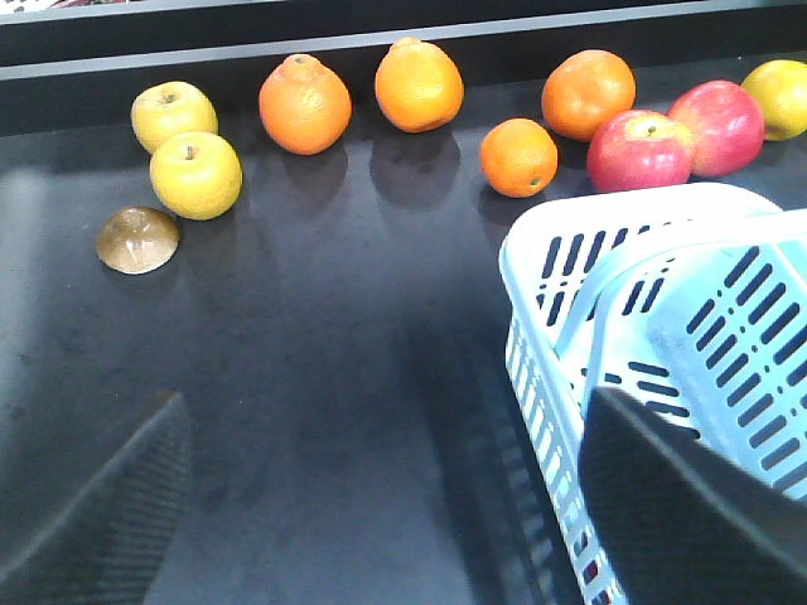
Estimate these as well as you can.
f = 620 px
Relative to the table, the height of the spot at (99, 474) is 0.363m.
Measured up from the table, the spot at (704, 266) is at 0.086m.
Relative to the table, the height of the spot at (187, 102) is 0.065m.
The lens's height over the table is 0.451m.
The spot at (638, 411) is 0.357m above the table.
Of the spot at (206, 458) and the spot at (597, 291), the spot at (597, 291) is higher.
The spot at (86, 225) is 0.000m above the table.
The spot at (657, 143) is 0.084m above the table.
